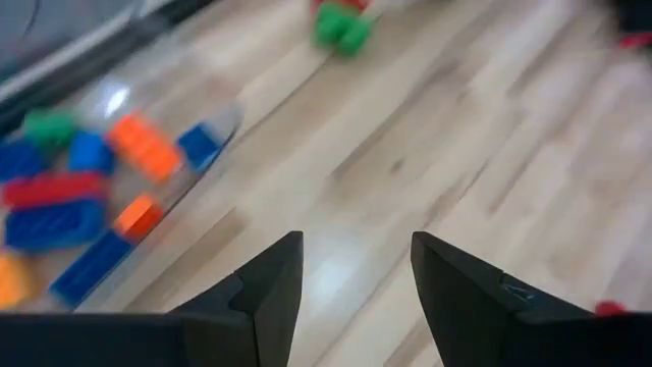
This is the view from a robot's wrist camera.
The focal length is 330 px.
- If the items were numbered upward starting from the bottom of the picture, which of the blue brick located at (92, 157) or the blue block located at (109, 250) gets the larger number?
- the blue brick
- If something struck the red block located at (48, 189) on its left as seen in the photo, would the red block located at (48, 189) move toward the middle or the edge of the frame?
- the middle
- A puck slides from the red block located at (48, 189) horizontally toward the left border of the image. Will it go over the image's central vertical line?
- no
